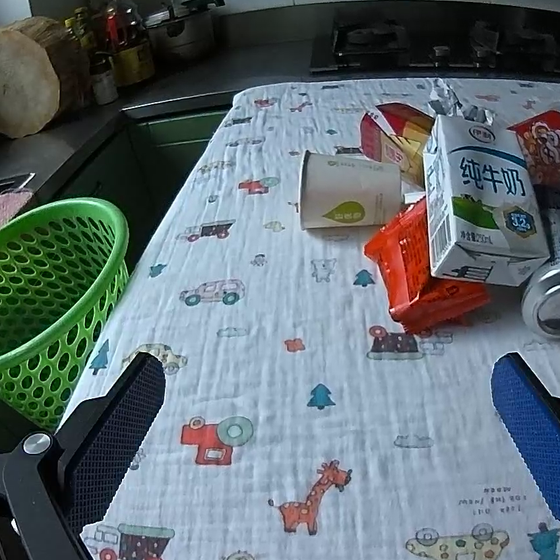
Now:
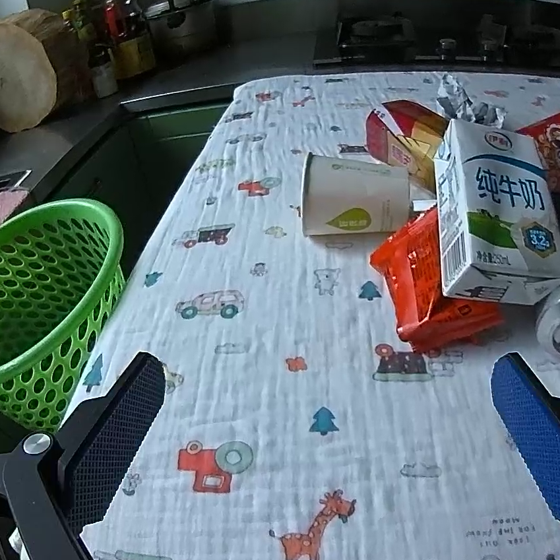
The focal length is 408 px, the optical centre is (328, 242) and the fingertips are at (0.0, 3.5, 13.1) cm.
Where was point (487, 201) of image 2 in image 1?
[471, 187]
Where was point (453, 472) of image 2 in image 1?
[445, 443]
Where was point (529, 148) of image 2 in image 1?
[512, 141]
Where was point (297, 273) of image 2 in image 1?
[295, 263]
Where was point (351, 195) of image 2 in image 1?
[346, 190]
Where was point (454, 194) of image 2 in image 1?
[441, 183]
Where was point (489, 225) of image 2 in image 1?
[472, 208]
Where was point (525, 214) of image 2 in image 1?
[507, 199]
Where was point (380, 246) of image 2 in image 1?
[374, 237]
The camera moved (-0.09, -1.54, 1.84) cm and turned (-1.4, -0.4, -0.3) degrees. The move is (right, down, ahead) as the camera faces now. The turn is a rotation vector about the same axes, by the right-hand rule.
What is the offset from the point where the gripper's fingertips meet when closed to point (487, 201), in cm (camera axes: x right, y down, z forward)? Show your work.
Same point in image 1: (471, 187)
Lens distortion: small
With the camera's turn undone = (471, 187) rotated by (1.4, 0.4, 0.3) degrees = (475, 177)
Disparity in y = 177 - 201 = -24 px
Pixels from centre = 177 - 242 = -65 px
Depth = (focal length · move down - pixels from centre · move ahead) / disparity = (408 · (-1.54) - (-65) · 1.84) / (-24) = (-628.32 - (-119.6)) / (-24) = -508.72 / (-24) = 21.2 cm
Right of the camera ≈ 8.8 cm
Down from the camera ≈ -2.3 cm
From the fingertips = (right, down, depth) - fingertips = (8.8, -2.3, 21.2) - (0.0, 3.5, 13.1) = (8.8, -5.8, 8.1) cm
Between the fingers? no
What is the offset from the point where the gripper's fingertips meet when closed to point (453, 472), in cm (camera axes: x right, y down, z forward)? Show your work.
Same point in image 1: (445, 443)
Lens distortion: too large to triangulate
Depth by eye ≈ 18.7 cm
Right of the camera ≈ 6.7 cm
Down from the camera ≈ 12.4 cm
From the fingertips = (right, down, depth) - fingertips = (6.7, 12.4, 18.7) - (0.0, 3.5, 13.1) = (6.7, 8.9, 5.6) cm
Between the fingers? no
